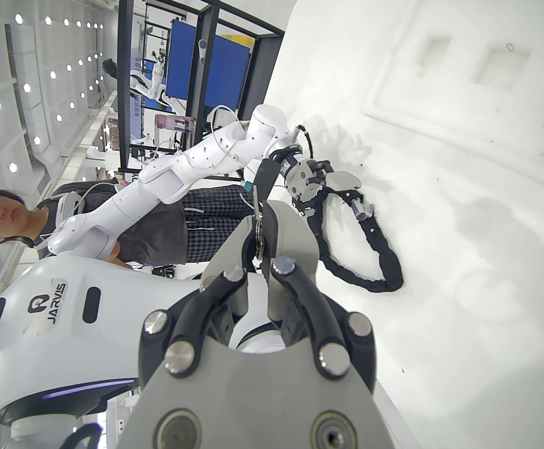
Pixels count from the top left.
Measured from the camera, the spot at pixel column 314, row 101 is 49 centimetres away.
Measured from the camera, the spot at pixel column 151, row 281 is 47 centimetres away.
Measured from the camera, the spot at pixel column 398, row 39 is 30 centimetres away.
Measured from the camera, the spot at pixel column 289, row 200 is 60 centimetres away.
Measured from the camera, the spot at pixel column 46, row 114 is 402 centimetres away.
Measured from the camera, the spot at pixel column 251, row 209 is 104 centimetres away.
